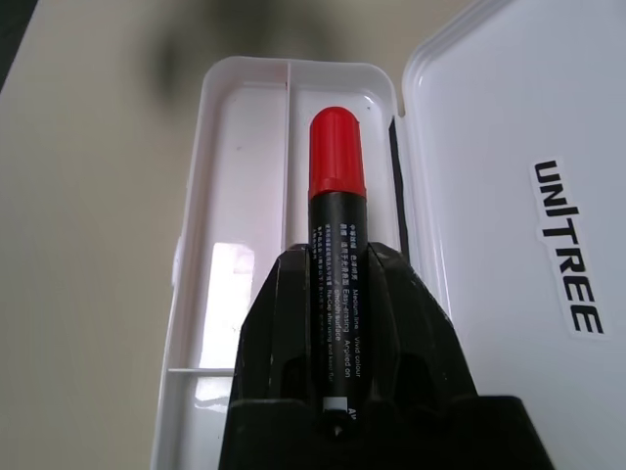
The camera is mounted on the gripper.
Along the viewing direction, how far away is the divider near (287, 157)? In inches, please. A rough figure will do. About 7 in.
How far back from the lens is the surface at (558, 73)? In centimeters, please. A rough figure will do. About 12 cm from the camera.
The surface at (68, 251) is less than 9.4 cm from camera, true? No.
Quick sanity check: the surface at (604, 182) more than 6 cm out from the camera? Yes.
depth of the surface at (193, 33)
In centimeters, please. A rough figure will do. That's 20 cm.
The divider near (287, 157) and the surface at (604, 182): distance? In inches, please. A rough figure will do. Looks like 4 in.
